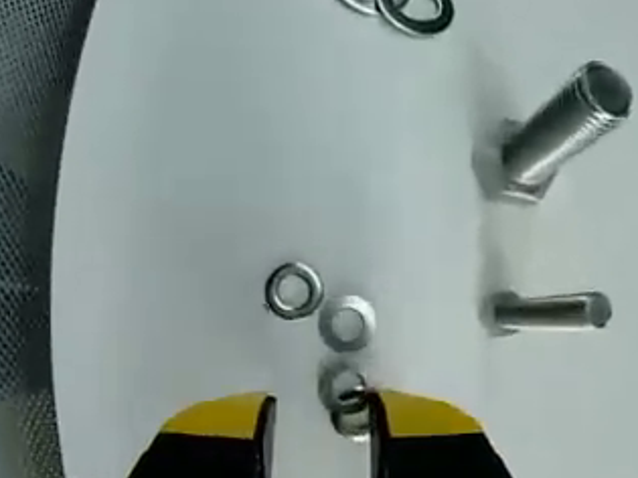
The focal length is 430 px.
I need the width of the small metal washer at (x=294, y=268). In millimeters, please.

20 mm.

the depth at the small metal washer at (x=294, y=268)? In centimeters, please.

15.0 cm.

